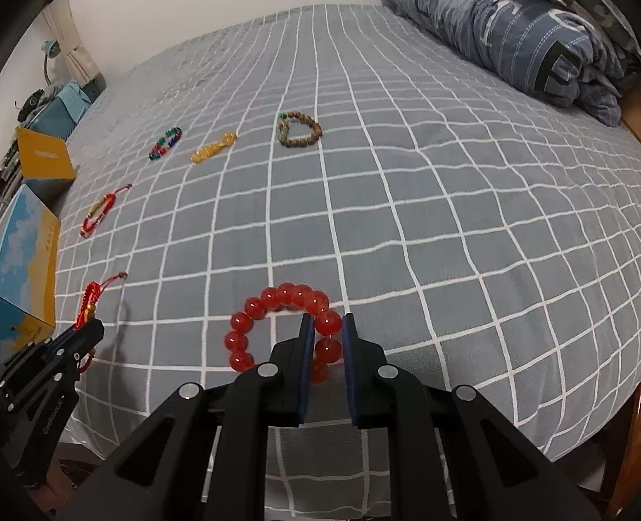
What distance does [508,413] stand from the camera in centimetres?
10.3

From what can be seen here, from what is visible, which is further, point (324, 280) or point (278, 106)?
point (278, 106)

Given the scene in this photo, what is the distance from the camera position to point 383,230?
18.3 cm

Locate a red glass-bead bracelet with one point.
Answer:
(277, 305)

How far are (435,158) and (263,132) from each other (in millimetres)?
192

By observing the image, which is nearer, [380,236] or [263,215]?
[380,236]

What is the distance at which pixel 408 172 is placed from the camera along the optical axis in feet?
0.682

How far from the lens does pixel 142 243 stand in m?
0.208

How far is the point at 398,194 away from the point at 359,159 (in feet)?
0.177

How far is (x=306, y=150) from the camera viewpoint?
0.769ft

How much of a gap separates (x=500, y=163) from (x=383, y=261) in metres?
0.176

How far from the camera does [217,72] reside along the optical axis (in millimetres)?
483

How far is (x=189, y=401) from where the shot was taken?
0.188 ft

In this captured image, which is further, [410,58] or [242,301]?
[410,58]

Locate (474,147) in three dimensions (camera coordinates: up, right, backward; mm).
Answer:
(120, 162, -214)

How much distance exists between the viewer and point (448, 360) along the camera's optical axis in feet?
0.427

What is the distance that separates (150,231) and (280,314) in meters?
0.168

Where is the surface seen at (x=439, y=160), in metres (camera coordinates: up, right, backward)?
(0.096, 0.113, -0.211)
